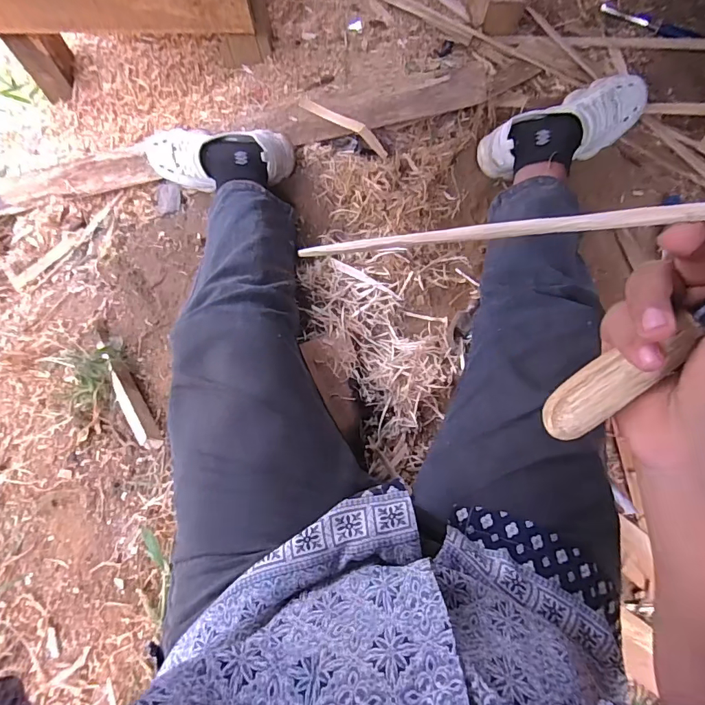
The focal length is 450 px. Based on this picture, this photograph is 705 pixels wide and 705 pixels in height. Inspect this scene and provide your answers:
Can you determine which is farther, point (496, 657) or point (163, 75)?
point (163, 75)

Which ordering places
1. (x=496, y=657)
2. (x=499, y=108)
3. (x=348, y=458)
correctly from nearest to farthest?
(x=496, y=657), (x=348, y=458), (x=499, y=108)

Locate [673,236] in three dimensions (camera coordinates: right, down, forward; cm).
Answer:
(13.9, -5.0, 19.3)

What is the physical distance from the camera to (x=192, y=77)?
1.060m

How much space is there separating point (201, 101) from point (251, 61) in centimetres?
14.8

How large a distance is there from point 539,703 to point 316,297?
618 mm

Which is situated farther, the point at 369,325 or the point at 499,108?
the point at 499,108

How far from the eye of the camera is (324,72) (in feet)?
3.246

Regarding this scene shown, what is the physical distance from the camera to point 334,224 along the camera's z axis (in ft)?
2.755

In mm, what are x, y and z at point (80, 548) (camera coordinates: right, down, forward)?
(-400, 289, 659)

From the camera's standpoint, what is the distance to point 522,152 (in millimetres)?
750

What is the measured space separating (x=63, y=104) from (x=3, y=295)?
1.737 ft

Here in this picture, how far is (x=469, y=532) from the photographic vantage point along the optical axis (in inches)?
16.87

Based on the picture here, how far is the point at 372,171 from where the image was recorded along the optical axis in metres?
0.806

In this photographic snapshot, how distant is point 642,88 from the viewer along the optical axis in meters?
0.768

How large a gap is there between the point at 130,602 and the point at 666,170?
112.1cm

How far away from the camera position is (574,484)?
43.6 cm

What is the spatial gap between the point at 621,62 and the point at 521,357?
0.824 metres

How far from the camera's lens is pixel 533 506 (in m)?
0.432

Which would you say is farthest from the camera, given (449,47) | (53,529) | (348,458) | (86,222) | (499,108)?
(86,222)

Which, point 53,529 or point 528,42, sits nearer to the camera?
point 53,529

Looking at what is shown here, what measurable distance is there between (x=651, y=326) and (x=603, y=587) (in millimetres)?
315

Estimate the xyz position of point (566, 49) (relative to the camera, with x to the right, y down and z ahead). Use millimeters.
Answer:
(434, -613, 907)
